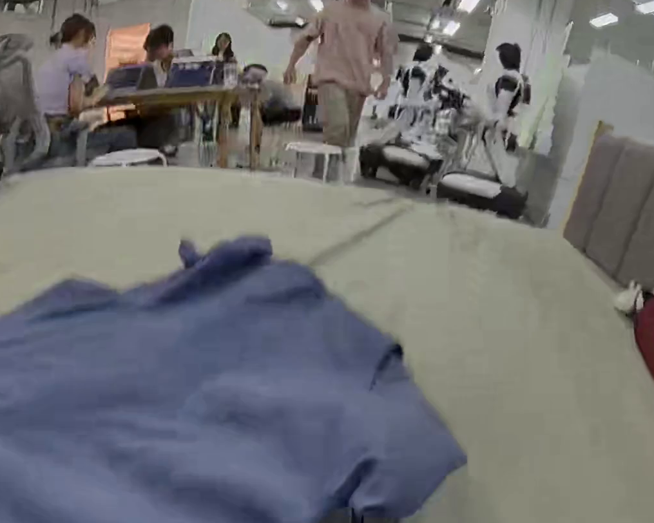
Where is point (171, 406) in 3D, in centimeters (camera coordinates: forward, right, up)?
(23.2, -11.3, -9.6)

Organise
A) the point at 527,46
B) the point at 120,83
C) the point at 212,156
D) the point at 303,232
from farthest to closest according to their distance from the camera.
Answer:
the point at 527,46
the point at 212,156
the point at 120,83
the point at 303,232

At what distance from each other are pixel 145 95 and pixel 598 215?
7.047 ft

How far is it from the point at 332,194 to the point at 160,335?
64.6 centimetres

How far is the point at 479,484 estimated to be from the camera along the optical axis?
7.87 inches

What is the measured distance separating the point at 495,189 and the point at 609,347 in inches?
99.68

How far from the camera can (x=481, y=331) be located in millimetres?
387

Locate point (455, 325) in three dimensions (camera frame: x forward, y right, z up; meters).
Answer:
(0.390, 0.144, -0.068)

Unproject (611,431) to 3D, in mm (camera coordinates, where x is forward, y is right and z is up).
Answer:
(250, 273, -147)

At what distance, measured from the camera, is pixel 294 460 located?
195mm

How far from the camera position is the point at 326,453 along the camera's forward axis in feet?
0.651

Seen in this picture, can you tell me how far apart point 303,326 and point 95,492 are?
0.223m

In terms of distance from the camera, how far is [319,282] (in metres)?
0.407

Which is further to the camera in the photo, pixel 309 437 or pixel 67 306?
pixel 67 306

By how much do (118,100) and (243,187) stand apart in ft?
5.248

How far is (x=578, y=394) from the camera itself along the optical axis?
0.299m

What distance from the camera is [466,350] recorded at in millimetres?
348

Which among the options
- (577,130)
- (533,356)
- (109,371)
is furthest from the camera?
(577,130)

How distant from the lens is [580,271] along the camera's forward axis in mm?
669

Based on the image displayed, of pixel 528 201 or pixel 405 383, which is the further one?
pixel 528 201

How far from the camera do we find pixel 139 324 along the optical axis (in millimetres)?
310

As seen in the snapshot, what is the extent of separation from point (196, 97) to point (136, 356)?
1949 mm

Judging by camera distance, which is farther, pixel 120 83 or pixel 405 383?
pixel 120 83
